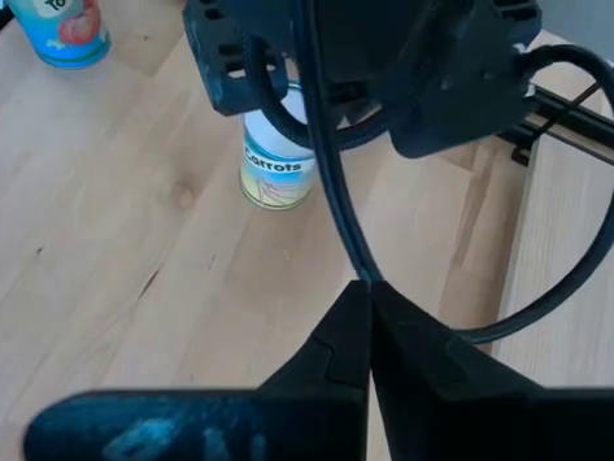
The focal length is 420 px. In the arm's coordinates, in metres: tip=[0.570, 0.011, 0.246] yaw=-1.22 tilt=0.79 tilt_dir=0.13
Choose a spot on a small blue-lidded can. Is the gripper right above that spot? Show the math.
Small blue-lidded can: at (62, 26)
Going straight down, the gripper lands at: (270, 376)
Error right in the image ≈ -0.192 m
Error up in the image ≈ 0.266 m
Image right, in the arm's axes = (cos(yaw), sin(yaw)) = (cos(-1.22), sin(-1.22)) = (0.344, -0.939)
Image up, in the arm's axes = (-sin(yaw), cos(yaw)) = (0.939, 0.344)
Move = error right · image right + error up · image up = -0.192 · (0.344, -0.939) + 0.266 · (0.939, 0.344) = (0.184, 0.272) m
New position = tip + move = (0.570, 0.011) + (0.184, 0.272) = (0.754, 0.283) m
Distance to move = √(0.184² + 0.272²) = 0.328 m
Lined up (within 0.02 m)? 0.328 ≥ 0.02, so no
